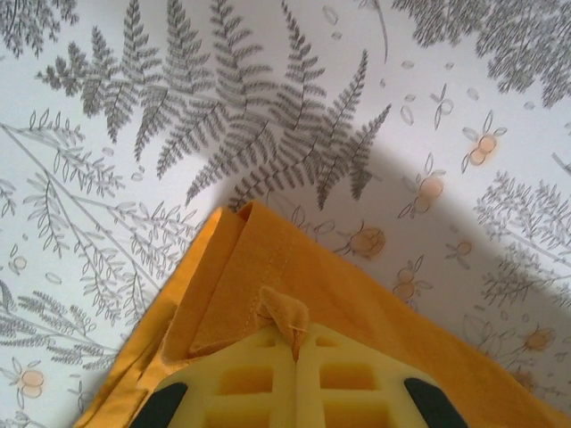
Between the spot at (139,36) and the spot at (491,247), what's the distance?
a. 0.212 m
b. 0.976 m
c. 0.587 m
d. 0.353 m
a
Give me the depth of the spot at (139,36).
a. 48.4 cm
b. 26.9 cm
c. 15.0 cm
c
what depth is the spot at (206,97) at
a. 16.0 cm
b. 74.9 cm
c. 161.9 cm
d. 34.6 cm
a
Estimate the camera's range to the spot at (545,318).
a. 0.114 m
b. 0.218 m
b
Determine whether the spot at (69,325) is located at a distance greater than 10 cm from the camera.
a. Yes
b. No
a
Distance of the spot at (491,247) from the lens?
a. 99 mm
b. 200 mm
b
